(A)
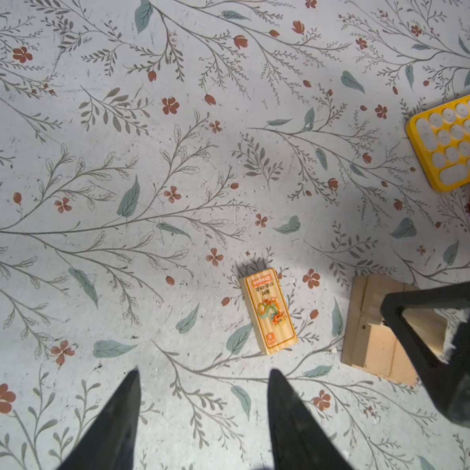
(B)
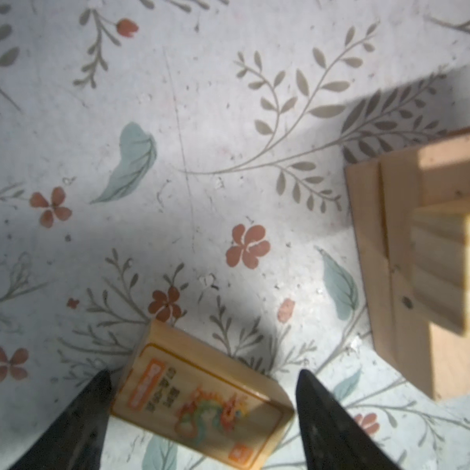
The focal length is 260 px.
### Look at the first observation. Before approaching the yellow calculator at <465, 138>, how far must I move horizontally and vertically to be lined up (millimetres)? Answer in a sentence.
Correction is 299 mm right and 46 mm up.

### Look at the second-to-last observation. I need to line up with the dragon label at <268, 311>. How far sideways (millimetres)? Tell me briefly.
Maybe 56 mm right.

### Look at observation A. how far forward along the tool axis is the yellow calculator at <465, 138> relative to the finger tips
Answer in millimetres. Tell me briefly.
Something like 245 mm.

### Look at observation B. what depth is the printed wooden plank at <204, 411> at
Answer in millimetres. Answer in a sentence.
It's roughly 87 mm from the lens.

